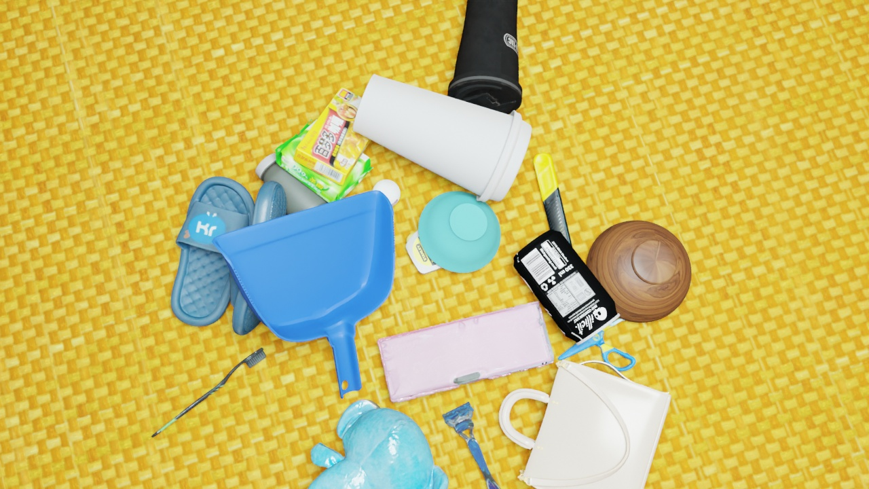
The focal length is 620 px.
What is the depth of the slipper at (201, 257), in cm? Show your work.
Edge pixels: (226, 177), (189, 324)
Physical size across the line of sight ≈ 21.1 cm
Size in pixels = √((226 − 189)² + (324 − 177)²) = 152 px
Depth = focal length × physical size / size in pixels = 620 × 21.1 / 152 = 86.1 cm
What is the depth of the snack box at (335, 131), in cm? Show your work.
Edge pixels: (360, 97), (314, 171)
Physical size across the line of sight ≈ 12.2 cm
Size in pixels = √((360 − 314)² + (171 − 97)²) = 87 px
Depth = focal length × physical size / size in pixels = 620 × 12.2 / 87 = 86.9 cm
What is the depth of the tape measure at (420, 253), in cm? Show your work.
Edge pixels: (408, 236), (431, 272)
Physical size across the line of sight ≈ 6.1 cm
Size in pixels = √((431 − 408)² + (272 − 236)²) = 43 px
Depth = focal length × physical size / size in pixels = 620 × 6.1 / 43 = 88.0 cm
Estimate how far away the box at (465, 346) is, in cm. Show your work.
Edge pixels: (384, 372), (547, 332)
Physical size across the line of sight ≈ 23.1 cm
Size in pixels = √((547 − 384)² + (372 − 332)²) = 168 px
Depth = focal length × physical size / size in pixels = 620 × 23.1 / 168 = 85.2 cm
